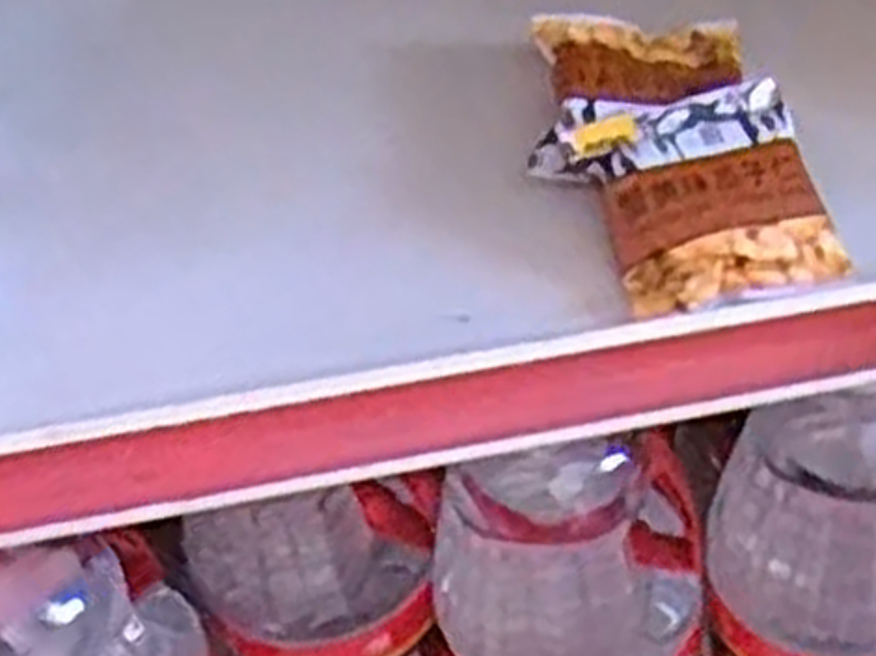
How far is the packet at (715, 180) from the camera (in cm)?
44.0
